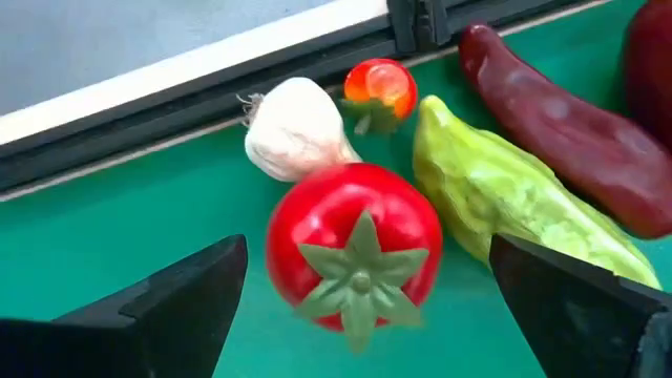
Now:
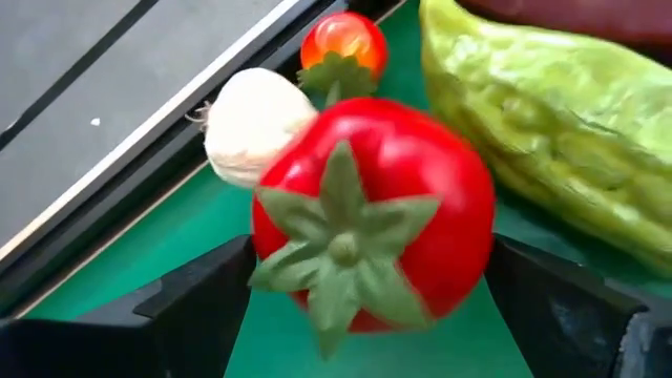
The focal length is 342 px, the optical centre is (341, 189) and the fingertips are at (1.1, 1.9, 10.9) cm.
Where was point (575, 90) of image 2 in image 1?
[514, 202]
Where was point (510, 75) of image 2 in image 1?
[477, 179]
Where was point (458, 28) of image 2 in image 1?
[446, 132]
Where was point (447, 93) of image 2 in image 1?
[431, 176]
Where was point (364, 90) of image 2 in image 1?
[387, 130]
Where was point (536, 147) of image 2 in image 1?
[483, 230]
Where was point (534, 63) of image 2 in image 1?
[494, 175]
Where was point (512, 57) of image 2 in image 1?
[481, 166]
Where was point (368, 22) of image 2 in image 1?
[406, 78]
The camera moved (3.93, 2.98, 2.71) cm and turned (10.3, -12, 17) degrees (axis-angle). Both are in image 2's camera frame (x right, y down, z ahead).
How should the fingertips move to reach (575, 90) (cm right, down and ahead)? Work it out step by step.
Same point in image 1: (514, 202)
Lens distortion: small
With the camera's turn undone = (514, 202) rotated by (-10.3, 12, -17) degrees = (623, 199)
Parallax in y = 199 - 90 = 109 px
Pixels from centre = 199 - 189 = 10 px
Depth = (focal length * move down - pixels from centre * move ahead) / parallax = (342 * 2.98 - 10 * 2.71) / 109 = (1019.16 - 27.1) / 109 = 992.06 / 109 = 9.1 cm
Right of the camera = (x - centre x) * depth / focal length = (575 - 341) * 9.1 / 342 = 6.2 cm
Down from the camera = (y - centre y) * depth / focal length = (90 - 189) * 9.1 / 342 = -2.6 cm
Offset = (right, down, depth) - fingertips = (6.2, -2.6, 9.1) - (1.1, 1.9, 10.9) = (5.1, -4.5, -1.8) cm
Is that point where the fingertips would close? no
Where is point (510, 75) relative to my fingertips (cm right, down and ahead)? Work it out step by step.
Same point in image 1: (477, 179)
Lens distortion: small
With the camera's turn undone = (477, 179) rotated by (-10.3, 12, -17) degrees = (567, 187)
Parallax in y = 187 - 75 = 112 px
Pixels from centre = 187 - 189 = -2 px
Depth = (focal length * move down - pixels from centre * move ahead) / parallax = (342 * 2.98 - (-2) * 2.71) / 112 = (1019.16 - (-5.42)) / 112 = 1024.58 / 112 = 9.1 cm
Right of the camera = (x - centre x) * depth / focal length = (510 - 341) * 9.1 / 342 = 4.5 cm
Down from the camera = (y - centre y) * depth / focal length = (75 - 189) * 9.1 / 342 = -3.0 cm
Offset = (right, down, depth) - fingertips = (4.5, -3.0, 9.1) - (1.1, 1.9, 10.9) = (3.4, -4.9, -1.8) cm
Is that point where the fingertips would close? no
